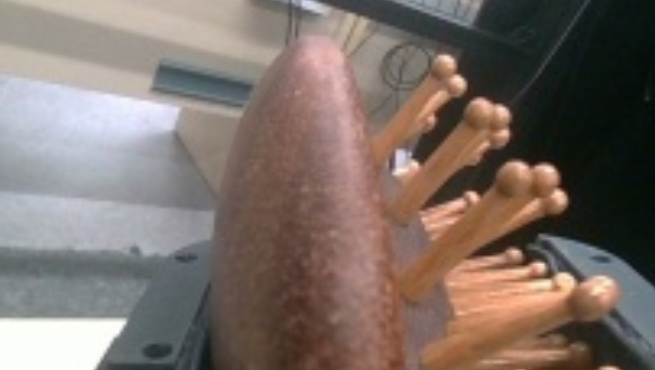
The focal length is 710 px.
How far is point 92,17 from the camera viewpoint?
4.199 ft

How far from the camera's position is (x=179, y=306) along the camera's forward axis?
95mm

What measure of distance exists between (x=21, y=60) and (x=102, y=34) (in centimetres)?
15.0

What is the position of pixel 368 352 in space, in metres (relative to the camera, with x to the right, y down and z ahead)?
(0.004, 0.016, 0.068)

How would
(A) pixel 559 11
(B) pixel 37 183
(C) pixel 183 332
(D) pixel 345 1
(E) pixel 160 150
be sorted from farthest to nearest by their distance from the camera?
1. (E) pixel 160 150
2. (B) pixel 37 183
3. (A) pixel 559 11
4. (D) pixel 345 1
5. (C) pixel 183 332

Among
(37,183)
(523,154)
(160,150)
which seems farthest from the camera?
(160,150)

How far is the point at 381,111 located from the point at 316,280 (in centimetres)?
163.6

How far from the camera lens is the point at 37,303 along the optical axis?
49.45 inches

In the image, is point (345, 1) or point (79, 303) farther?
point (79, 303)

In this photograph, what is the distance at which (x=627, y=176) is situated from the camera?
1.393 meters

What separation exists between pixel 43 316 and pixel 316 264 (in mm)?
1292

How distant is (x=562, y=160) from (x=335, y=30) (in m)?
0.537

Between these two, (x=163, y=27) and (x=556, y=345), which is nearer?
(x=556, y=345)

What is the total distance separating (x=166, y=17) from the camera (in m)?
1.340

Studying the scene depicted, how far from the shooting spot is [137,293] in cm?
140.0

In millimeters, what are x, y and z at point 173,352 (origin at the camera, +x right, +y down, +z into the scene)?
(-18, 20, 82)

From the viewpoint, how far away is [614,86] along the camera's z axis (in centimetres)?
138.9

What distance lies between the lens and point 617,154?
142.0cm

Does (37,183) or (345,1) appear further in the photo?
(37,183)

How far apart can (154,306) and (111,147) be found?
186.0 cm

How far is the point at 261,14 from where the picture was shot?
4.662ft

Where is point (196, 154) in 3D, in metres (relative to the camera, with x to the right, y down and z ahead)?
(-0.372, -0.084, 1.999)

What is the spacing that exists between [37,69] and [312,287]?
134.7 cm
